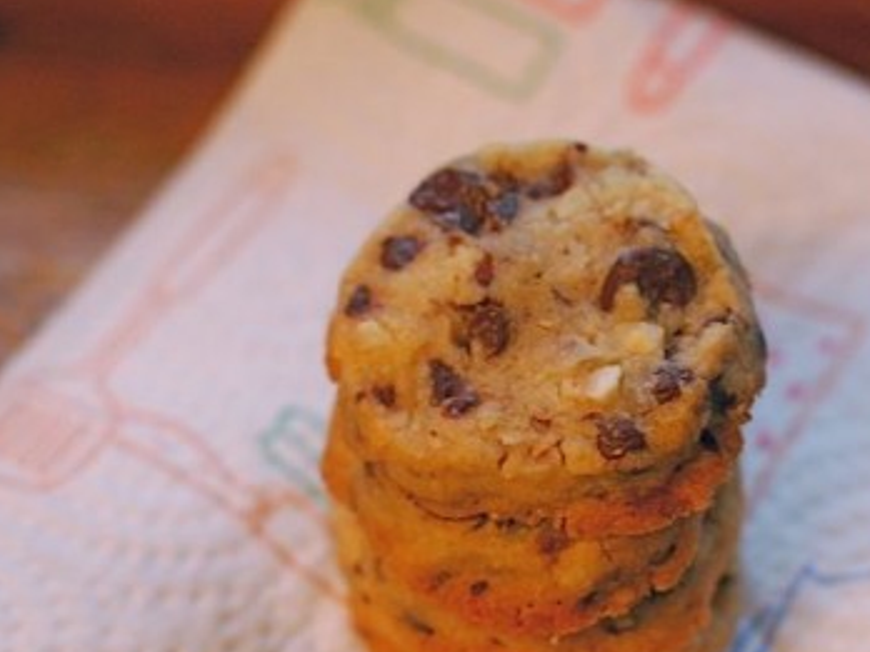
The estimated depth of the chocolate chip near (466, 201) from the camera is 33.0 cm.
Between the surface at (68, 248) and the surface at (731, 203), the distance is 9.6 cm.
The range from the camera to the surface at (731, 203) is 39.3 cm.
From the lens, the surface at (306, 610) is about 35.6 cm away.
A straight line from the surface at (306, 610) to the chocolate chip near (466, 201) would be 6.1 cm long.
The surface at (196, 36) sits 42.6 cm from the camera.
